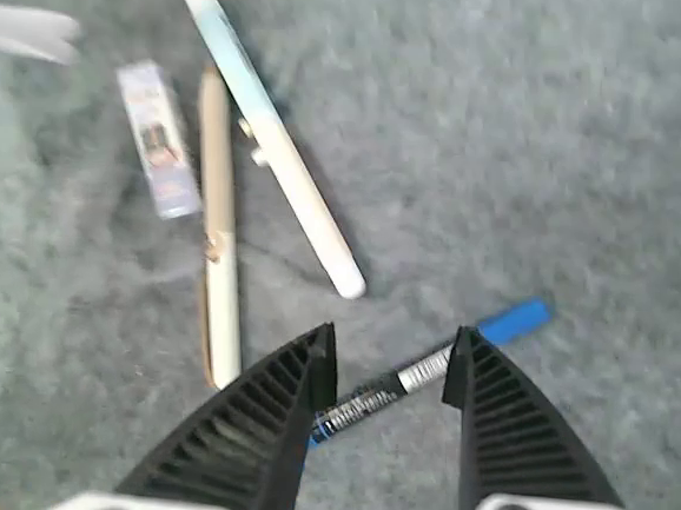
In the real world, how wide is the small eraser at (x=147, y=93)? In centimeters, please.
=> 2
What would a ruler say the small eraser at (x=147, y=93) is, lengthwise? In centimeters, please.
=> 6
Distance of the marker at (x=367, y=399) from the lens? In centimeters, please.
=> 21
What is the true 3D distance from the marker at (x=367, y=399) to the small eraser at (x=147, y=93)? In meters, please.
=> 0.15
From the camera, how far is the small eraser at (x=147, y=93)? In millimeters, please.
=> 209
